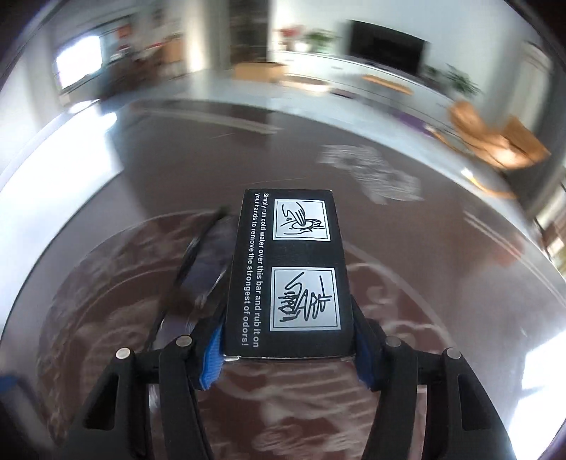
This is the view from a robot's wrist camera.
the surface at (387,72) depth from viewpoint (inches): 61.5
estimated 3D distance, the surface at (214,268) to the surface at (405,120) (inches): 87.0
larger camera distance the surface at (168,153) or the surface at (214,268): surface at (168,153)
camera-to-surface at (178,253) distance (inches): 4.8
farther of the surface at (405,120) and the surface at (214,65): surface at (214,65)
viewer distance to the surface at (258,351) (inches): 2.9
